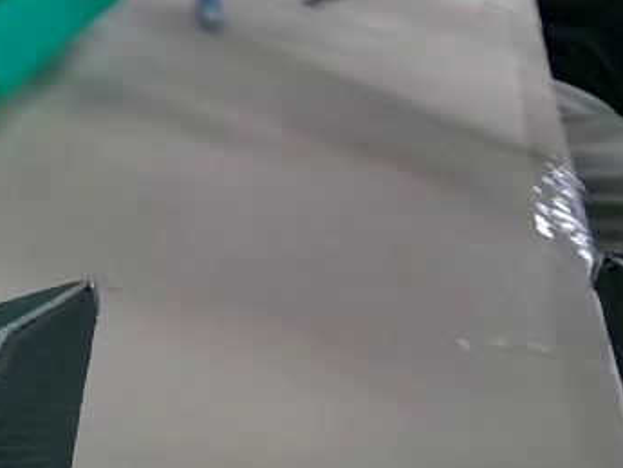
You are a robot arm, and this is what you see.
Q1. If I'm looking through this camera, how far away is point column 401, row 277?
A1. about 0.252 m

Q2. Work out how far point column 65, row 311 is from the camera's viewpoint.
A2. about 0.086 m

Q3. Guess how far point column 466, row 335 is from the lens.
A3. about 0.235 m

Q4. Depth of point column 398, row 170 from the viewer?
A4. about 0.312 m

